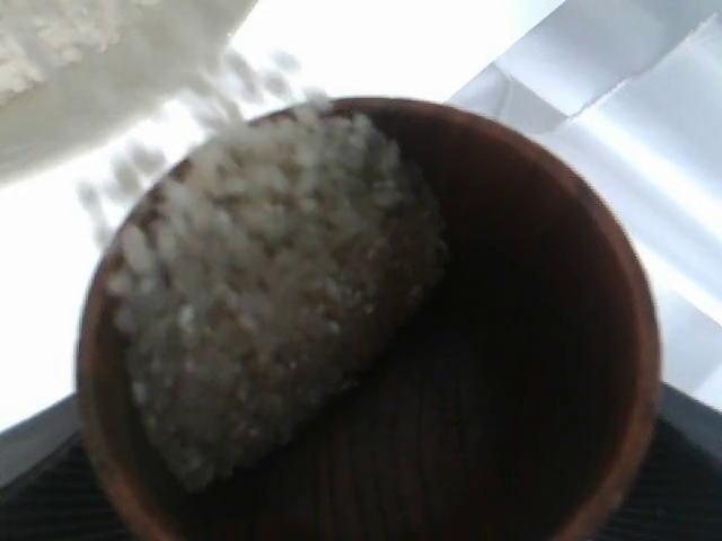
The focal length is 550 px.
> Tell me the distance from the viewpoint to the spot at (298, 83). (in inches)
11.0
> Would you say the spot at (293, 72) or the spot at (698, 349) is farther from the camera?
spot at (698, 349)
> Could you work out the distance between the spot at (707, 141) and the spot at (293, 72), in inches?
21.4
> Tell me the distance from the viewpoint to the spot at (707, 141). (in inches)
24.3
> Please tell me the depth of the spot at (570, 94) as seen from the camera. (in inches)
25.0
